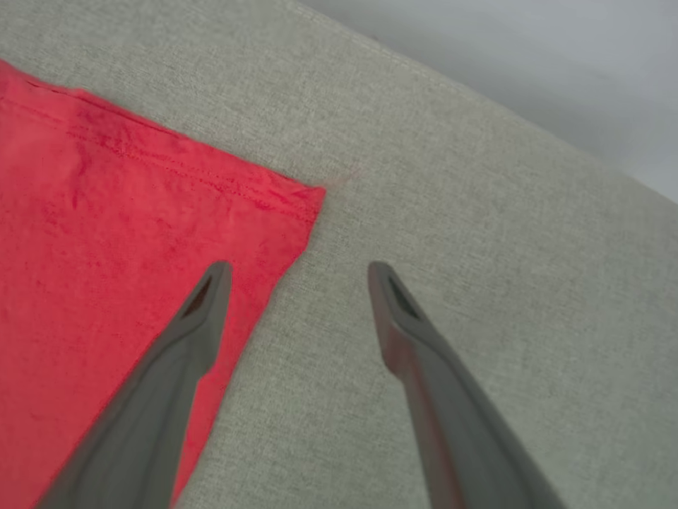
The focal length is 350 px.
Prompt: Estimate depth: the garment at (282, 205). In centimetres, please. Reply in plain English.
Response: In this image, the depth of the garment at (282, 205) is roughly 17.7 cm.

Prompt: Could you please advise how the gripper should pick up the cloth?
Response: Pinch the cloth gently at its stitched corner and lift it slowly.

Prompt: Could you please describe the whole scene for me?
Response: A piece of red fabric with a stitched edge lies on a grey, textured surface, at the left of the view. Two grey gripper fingers reach in from the bottom, and a smooth, pale grey area fills the upper right corner.

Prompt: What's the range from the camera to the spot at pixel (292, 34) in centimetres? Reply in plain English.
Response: The spot at pixel (292, 34) sits 18.8 cm from the camera.

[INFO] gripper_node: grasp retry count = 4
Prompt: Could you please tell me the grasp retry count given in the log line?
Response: 4 retries

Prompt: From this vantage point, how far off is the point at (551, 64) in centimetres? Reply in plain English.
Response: The point at (551, 64) lies at roughly 33.8 cm from the camera.

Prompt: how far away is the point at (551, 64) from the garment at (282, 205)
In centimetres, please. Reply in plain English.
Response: The actual distance between the garment at (282, 205) and the point at (551, 64) is close to 31.8 cm.

